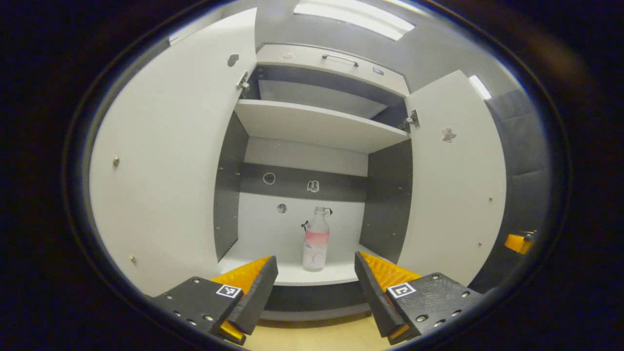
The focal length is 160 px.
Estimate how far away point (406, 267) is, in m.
0.327
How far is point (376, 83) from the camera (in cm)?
39.6
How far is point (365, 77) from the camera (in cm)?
39.1
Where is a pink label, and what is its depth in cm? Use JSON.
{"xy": [316, 240], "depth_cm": 36.9}
